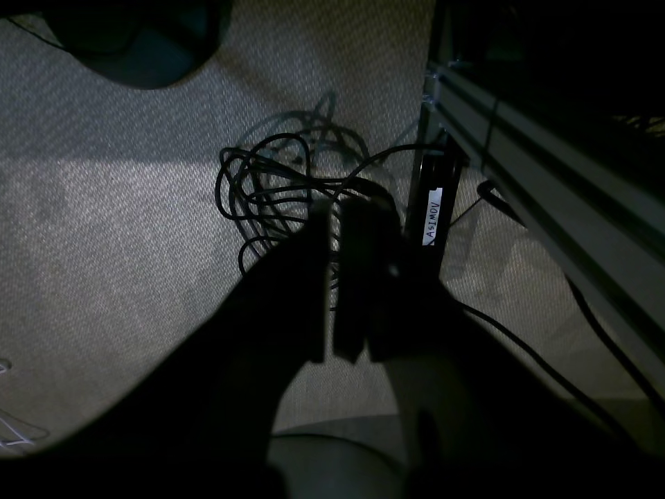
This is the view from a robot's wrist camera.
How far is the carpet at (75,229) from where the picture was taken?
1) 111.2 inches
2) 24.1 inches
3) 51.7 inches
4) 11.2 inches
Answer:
4) 11.2 inches
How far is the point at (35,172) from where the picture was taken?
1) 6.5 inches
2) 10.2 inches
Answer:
2) 10.2 inches
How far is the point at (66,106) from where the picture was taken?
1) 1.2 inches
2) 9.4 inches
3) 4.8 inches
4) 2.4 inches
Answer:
2) 9.4 inches
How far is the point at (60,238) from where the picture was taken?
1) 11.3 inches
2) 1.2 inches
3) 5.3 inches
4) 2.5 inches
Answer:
1) 11.3 inches
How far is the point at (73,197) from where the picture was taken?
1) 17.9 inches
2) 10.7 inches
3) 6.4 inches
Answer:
2) 10.7 inches
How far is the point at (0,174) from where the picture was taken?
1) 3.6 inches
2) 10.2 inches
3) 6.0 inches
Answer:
2) 10.2 inches
